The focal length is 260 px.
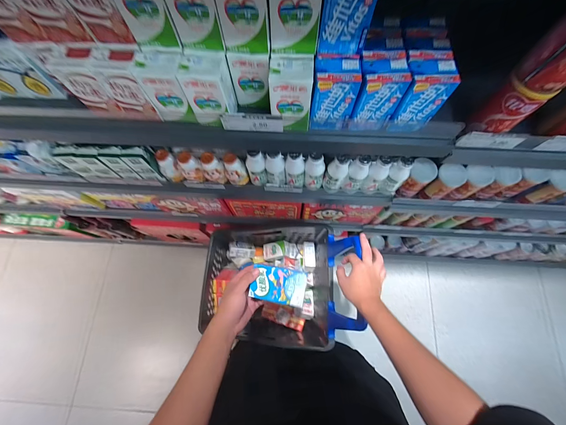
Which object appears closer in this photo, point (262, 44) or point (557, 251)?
point (262, 44)

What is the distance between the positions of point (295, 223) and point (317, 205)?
0.655ft

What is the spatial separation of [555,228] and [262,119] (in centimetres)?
110.0

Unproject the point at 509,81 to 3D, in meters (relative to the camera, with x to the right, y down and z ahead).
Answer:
(0.328, -0.190, 0.371)

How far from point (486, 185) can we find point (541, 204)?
218 millimetres

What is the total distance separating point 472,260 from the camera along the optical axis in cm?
128.5

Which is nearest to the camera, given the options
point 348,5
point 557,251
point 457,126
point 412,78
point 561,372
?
point 348,5

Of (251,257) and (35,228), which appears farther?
(35,228)

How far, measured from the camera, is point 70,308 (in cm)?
136.5

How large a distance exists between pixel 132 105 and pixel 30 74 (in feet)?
0.598

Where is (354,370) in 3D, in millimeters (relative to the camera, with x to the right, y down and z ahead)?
(160, 354, 574)

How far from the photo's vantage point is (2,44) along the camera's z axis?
1.282 feet

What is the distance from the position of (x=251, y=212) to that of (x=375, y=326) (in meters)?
0.558

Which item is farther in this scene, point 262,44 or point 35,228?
point 35,228

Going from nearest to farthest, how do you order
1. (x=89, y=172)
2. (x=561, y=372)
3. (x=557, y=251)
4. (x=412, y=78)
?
(x=412, y=78)
(x=89, y=172)
(x=557, y=251)
(x=561, y=372)

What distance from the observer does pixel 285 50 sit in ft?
1.203

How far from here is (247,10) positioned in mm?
321

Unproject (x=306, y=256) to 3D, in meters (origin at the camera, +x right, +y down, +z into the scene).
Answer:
(0.094, 0.172, 1.005)

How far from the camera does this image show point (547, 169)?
0.605 metres

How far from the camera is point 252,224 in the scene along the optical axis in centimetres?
105.1

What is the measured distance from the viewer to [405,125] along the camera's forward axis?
1.415ft

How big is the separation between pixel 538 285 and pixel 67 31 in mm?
1883

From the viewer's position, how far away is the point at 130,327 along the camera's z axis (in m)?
1.457
